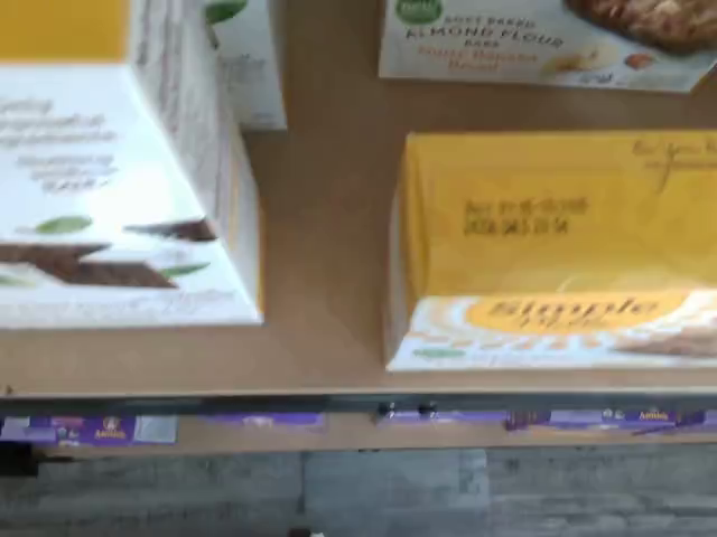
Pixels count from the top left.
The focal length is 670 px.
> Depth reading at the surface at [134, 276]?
21.3 centimeters
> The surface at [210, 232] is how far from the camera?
18.1 centimeters
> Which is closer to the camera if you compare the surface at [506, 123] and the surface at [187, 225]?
the surface at [187, 225]
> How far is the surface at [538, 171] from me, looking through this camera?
17.1 centimeters
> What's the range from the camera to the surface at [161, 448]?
90.6 centimeters
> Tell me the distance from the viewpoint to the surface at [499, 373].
29.1 centimeters
